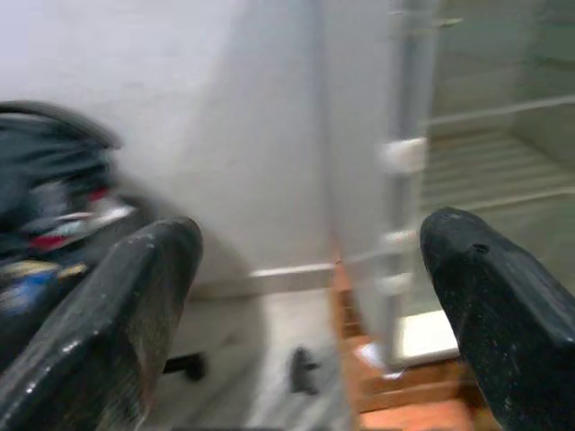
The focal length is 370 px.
Where in the image do you see the white wall, and how far from the camera (in cm)?
Answer: column 225, row 135, 85.3 centimetres
Where along the depth axis is point column 358, row 348, counting from the camera? Use cm.
Answer: Around 72.5 centimetres
How far does point column 192, row 109 lie from the point of view of this shot? Use cm.
Answer: Around 82.5 centimetres
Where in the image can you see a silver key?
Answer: Not in this picture
